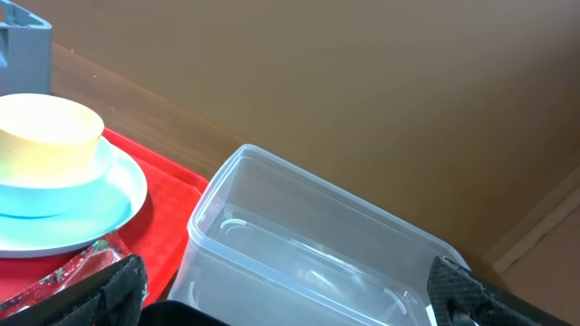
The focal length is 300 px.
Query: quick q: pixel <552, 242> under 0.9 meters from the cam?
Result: yes
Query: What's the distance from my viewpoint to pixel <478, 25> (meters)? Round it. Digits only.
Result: 0.50
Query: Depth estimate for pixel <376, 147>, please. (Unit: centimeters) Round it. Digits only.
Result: 60
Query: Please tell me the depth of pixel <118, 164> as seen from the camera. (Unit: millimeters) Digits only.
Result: 354
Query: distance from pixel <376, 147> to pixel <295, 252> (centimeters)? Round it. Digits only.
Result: 31
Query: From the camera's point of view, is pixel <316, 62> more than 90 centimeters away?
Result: no
